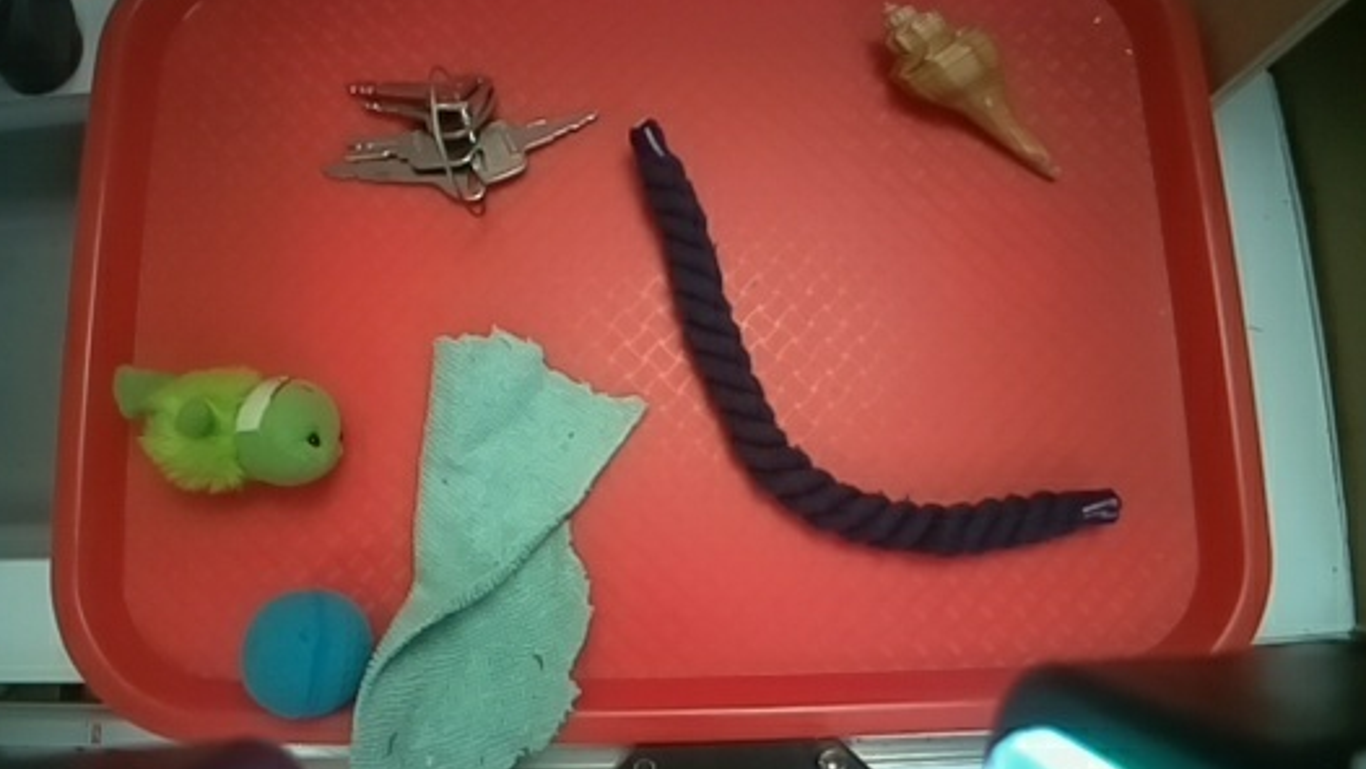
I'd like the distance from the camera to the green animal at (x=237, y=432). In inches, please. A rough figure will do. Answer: 10 inches.
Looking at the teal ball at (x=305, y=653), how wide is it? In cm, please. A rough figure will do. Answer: 4 centimetres.
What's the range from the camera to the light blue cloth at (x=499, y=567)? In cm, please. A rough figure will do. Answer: 28 centimetres.
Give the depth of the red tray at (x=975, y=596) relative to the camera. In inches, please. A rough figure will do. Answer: 11 inches.
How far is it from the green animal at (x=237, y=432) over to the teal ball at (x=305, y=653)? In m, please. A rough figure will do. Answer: 0.07 metres.
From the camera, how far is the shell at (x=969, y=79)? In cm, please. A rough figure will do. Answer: 29 centimetres.
